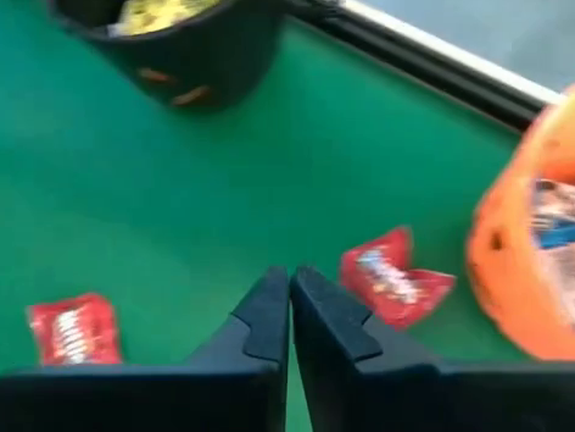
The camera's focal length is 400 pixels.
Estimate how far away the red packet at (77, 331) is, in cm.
35.9
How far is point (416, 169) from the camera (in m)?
0.33
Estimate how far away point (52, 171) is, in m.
0.40
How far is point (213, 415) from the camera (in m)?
0.04
